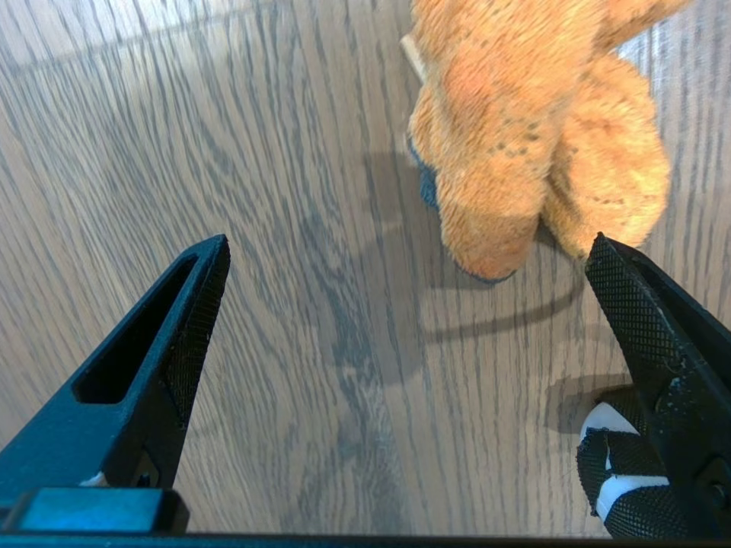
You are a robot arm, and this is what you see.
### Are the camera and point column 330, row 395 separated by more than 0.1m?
Yes

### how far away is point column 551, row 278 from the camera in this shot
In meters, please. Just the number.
0.215

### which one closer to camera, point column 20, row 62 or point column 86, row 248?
point column 20, row 62

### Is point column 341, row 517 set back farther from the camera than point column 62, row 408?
Yes

